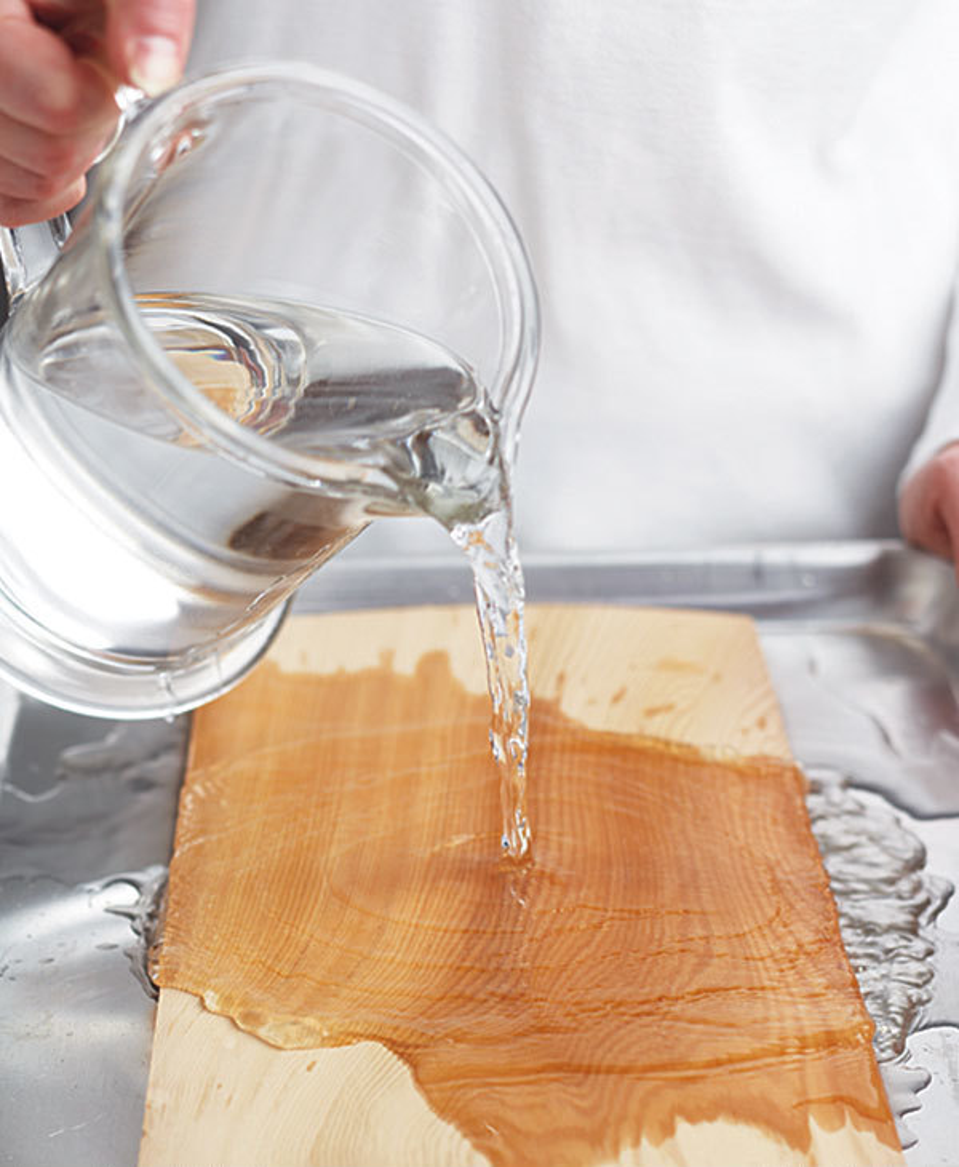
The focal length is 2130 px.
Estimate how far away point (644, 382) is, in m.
0.786
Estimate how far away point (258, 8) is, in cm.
68.9
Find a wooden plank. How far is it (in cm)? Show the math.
Position in the image: (371, 1079)
Edge pixels: (230, 1163), (716, 619)
Apparent size = √((716 - 230)² + (1163 - 619)²) = 729 px
Real size ≈ 19.5 cm
Distance from the camera = focal length · real size / apparent size = 2130 · 19.5 / 729 = 57.0 cm
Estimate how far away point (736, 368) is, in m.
0.789
